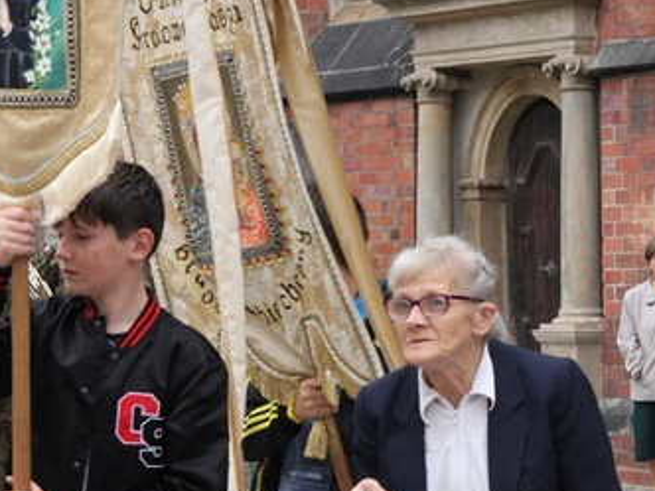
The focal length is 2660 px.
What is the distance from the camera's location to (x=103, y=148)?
581cm

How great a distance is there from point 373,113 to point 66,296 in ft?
42.0

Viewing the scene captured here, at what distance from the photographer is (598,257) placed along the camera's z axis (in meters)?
16.7

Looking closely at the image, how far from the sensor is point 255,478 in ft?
23.4

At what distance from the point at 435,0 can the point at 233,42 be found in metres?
11.1

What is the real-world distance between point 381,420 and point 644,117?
1054cm

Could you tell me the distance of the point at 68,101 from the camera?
19.7 ft

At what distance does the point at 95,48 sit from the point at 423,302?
1034 mm

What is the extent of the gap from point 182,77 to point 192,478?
1538 mm

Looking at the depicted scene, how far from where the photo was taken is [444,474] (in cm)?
546

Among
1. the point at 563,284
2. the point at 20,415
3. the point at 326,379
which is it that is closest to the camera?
the point at 20,415

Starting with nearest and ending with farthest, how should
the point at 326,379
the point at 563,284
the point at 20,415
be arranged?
the point at 20,415
the point at 326,379
the point at 563,284

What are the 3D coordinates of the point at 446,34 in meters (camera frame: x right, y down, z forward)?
(0.79, -1.40, 17.67)

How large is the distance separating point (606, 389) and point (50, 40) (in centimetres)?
1085

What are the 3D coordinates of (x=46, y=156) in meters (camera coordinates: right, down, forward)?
(-0.62, -0.20, 5.89)

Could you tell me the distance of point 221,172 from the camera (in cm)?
596

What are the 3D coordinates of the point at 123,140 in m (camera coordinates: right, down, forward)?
(-0.53, -0.27, 6.90)

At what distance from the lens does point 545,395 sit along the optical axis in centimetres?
550

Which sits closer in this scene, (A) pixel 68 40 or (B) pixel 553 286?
(A) pixel 68 40

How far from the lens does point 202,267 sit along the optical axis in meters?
6.90

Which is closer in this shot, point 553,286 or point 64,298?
point 64,298

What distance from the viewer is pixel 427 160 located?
17.9m

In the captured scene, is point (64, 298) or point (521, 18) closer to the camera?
point (64, 298)
